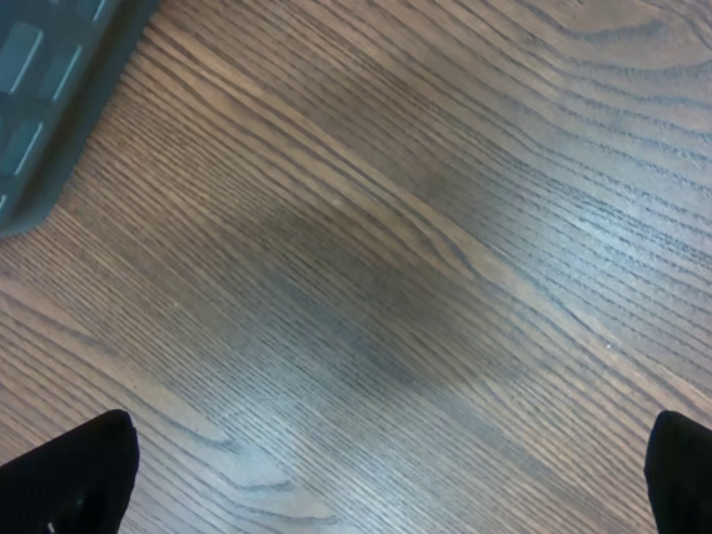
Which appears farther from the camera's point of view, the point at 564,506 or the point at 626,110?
the point at 564,506

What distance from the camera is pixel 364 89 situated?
228mm

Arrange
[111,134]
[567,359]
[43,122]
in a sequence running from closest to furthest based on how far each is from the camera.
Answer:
[43,122]
[567,359]
[111,134]

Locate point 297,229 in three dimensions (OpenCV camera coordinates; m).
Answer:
(-0.029, -0.019, 0.242)

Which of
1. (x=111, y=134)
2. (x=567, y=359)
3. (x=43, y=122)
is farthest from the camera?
(x=111, y=134)

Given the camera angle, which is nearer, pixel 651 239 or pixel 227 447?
pixel 651 239

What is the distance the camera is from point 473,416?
0.782ft

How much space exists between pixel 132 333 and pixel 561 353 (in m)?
0.222

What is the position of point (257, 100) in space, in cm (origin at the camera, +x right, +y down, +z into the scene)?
(-4.7, -8.1, 23.7)

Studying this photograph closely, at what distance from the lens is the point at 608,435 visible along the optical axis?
0.747 ft

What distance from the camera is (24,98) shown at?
189mm

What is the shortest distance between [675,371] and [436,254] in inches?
4.99

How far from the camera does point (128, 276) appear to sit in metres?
0.261

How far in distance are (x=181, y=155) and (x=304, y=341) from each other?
113 millimetres

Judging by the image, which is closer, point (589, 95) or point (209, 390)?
point (589, 95)

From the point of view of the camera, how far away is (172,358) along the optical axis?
0.263 metres

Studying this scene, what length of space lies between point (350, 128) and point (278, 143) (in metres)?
0.037

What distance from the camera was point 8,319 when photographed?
0.911 feet

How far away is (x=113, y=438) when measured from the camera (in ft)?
0.283

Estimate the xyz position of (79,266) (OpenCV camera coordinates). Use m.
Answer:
(-0.147, 0.000, 0.265)

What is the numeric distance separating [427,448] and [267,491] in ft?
0.301

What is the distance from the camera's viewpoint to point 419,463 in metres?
0.246

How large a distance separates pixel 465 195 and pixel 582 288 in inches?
2.80
